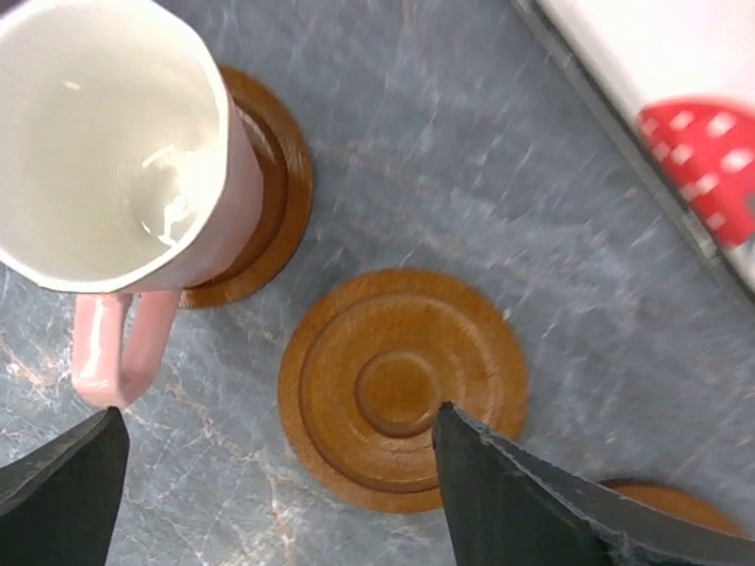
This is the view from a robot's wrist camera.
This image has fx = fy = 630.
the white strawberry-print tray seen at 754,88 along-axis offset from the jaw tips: 17.1 cm.
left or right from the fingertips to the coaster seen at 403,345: Right.
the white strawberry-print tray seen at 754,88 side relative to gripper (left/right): Right.
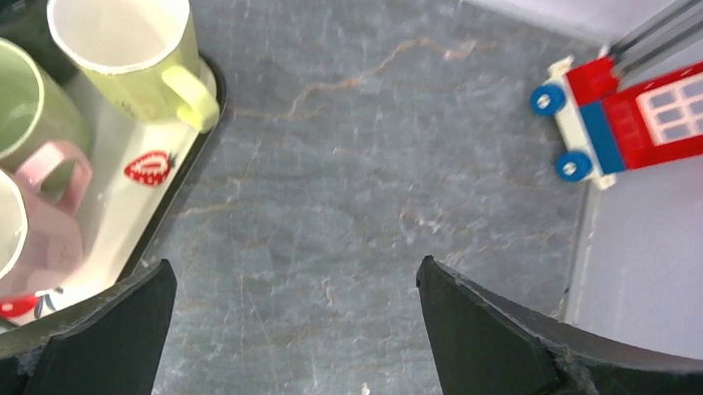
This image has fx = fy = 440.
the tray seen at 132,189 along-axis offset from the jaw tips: 16.4 cm.
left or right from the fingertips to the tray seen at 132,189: Left.
